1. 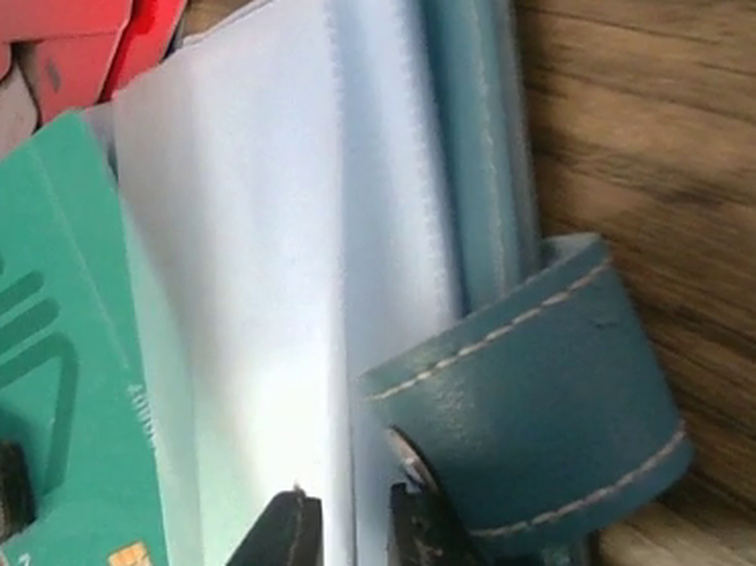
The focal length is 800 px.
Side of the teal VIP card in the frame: left.
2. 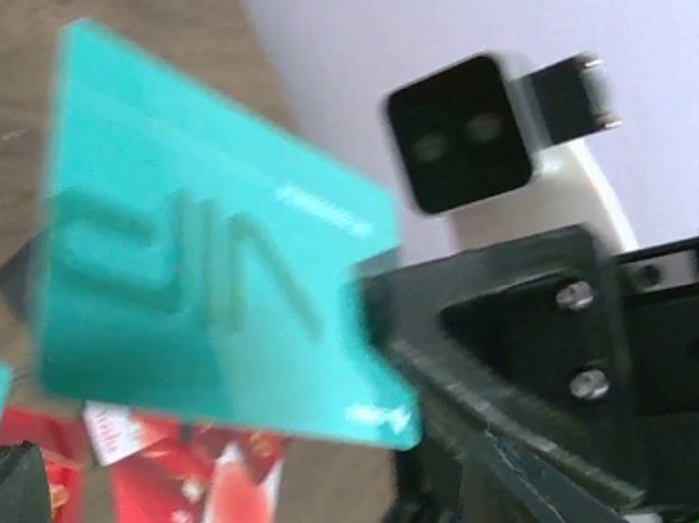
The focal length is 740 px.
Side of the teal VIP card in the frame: left.
